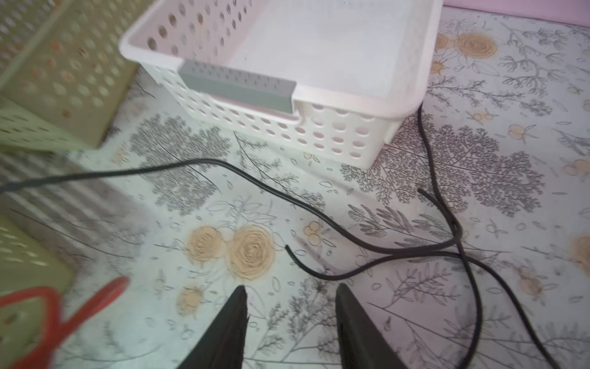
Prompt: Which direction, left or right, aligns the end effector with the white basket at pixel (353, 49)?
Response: The white basket at pixel (353, 49)? right.

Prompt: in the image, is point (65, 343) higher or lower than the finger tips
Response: In the image, point (65, 343) appears lower than the finger tips.

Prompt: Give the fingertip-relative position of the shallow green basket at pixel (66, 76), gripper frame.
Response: About 20.6 cm to the left, 8.2 cm up and 15.1 cm forward.

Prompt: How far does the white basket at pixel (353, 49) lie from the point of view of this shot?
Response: It's 23.6 cm away.

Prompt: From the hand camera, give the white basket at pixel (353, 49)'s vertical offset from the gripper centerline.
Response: Just 10.6 cm up.

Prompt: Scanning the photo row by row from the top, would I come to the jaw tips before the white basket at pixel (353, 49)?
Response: No.

